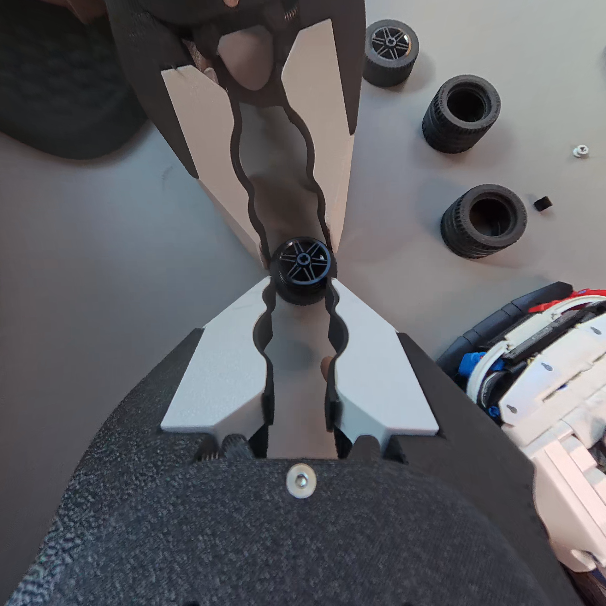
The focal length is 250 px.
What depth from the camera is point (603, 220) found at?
0.18 metres

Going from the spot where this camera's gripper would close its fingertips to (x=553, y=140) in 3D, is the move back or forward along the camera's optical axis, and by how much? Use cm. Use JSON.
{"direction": "forward", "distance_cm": 3.6}

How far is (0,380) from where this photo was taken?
0.16m

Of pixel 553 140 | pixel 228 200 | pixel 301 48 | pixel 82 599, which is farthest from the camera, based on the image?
pixel 553 140

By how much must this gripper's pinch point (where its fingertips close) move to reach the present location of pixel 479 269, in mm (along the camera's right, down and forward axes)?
(120, -9, 20)

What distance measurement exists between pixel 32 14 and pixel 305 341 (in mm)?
291

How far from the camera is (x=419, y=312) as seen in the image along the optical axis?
16.8 centimetres

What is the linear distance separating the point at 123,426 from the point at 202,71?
0.483 feet

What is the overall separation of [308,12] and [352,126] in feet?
0.14

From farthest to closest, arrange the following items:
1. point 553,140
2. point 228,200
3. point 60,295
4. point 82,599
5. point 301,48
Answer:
point 553,140, point 60,295, point 228,200, point 301,48, point 82,599

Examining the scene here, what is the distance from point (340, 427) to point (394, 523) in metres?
0.03

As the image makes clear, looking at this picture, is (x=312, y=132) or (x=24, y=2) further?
(x=24, y=2)

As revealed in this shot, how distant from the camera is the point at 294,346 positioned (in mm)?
163

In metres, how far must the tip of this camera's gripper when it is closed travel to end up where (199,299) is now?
0.07

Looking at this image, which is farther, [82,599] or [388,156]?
[388,156]

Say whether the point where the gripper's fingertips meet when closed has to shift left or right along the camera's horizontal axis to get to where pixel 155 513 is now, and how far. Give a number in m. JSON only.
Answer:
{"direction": "left", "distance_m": 0.026}

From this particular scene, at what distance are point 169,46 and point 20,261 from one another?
16.6 centimetres

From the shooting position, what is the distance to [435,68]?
19.6 cm

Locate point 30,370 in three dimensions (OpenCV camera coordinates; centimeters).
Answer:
(-16.9, 4.2, 15.8)

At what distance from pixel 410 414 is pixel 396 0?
310 mm

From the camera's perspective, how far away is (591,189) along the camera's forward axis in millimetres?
183

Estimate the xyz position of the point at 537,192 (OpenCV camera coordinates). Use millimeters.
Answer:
(168, -79, 182)

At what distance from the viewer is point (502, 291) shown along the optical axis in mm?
171

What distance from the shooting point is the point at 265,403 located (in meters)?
0.07

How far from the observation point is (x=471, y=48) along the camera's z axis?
0.20m

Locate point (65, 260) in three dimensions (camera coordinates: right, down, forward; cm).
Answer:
(-15.7, -2.8, 16.8)

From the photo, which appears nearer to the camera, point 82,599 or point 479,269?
point 82,599
